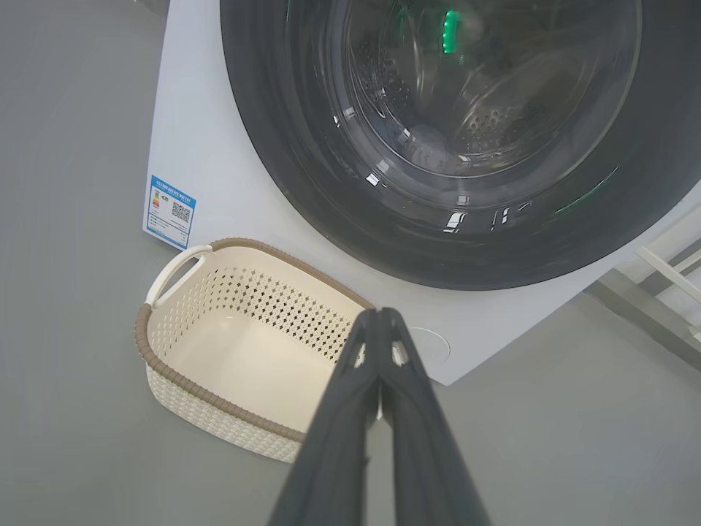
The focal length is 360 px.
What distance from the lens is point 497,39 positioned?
33.1 centimetres

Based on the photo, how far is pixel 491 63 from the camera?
345mm

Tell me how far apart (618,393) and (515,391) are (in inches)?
16.84

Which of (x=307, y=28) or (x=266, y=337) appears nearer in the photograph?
(x=307, y=28)

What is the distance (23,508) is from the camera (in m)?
0.336

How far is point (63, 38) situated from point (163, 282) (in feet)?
2.393

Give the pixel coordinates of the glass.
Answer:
[449,28]

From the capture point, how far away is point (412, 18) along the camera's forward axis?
34.7 cm

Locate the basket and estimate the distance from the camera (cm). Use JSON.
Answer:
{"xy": [215, 397], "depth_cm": 31.5}

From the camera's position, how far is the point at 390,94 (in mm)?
391

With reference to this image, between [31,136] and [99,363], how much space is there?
419 millimetres

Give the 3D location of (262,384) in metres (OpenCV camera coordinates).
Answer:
(-0.121, 0.170, 0.517)

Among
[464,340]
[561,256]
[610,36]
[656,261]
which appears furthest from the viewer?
[656,261]

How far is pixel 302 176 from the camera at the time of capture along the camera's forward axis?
0.401 metres

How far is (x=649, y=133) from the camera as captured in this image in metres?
0.290

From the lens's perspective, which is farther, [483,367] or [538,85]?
[483,367]

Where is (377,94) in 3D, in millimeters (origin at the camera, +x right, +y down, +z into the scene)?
(30, -188, 392)

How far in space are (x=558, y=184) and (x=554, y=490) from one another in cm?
57.1

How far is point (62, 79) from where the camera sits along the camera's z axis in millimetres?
696
